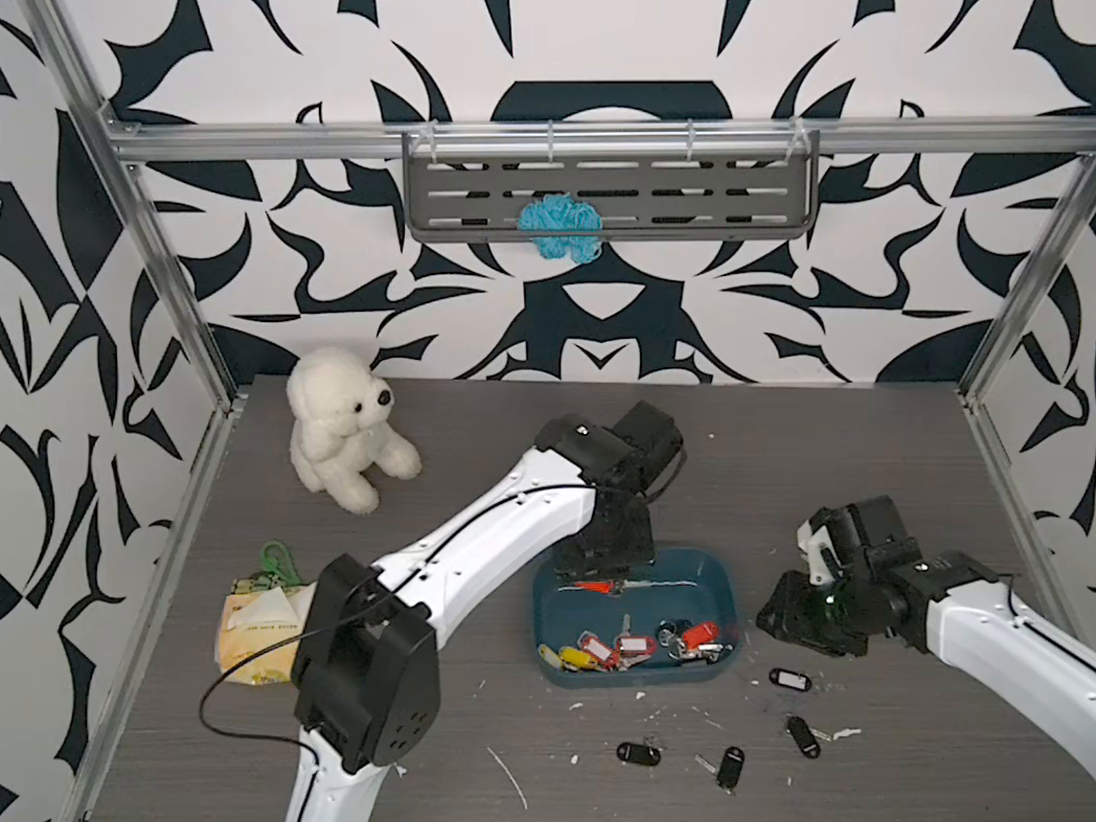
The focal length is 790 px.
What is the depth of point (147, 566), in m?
1.072
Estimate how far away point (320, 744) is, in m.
0.558
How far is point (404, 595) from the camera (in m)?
0.521
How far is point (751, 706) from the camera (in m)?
0.911
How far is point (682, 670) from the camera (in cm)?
92.6
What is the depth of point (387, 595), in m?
0.522
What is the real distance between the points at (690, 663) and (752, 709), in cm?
8.5
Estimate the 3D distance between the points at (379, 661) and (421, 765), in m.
0.420
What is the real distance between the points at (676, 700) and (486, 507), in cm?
45.3
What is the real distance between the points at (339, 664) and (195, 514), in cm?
70.0
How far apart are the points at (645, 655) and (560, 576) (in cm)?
22.3
